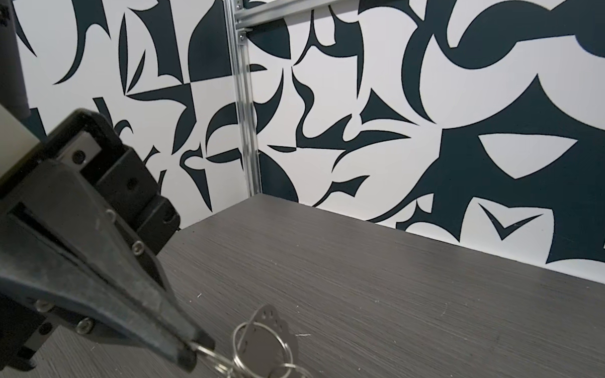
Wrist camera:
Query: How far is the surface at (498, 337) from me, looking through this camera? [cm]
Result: Roughly 42 centimetres.
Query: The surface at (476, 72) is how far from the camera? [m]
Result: Roughly 0.56 metres.
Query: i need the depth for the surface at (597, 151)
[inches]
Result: Roughly 20 inches.
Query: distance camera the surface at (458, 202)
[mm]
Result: Roughly 617 millimetres.
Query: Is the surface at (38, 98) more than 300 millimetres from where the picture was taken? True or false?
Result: True.
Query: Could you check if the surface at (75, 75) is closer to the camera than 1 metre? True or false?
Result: True.
